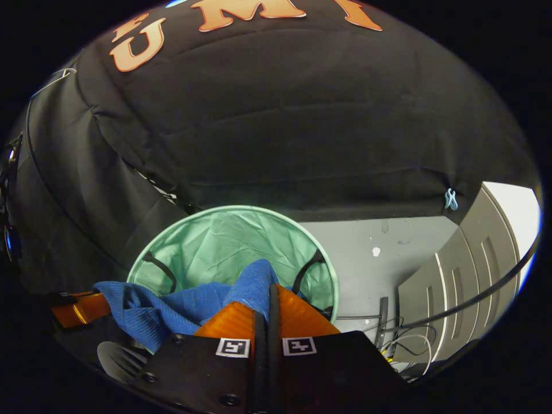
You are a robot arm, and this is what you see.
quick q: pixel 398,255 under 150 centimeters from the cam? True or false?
True.
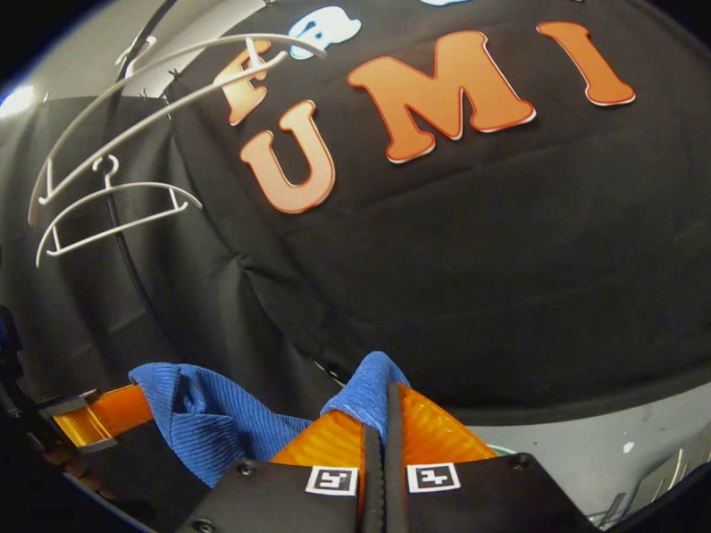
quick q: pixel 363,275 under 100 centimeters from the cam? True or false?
True.
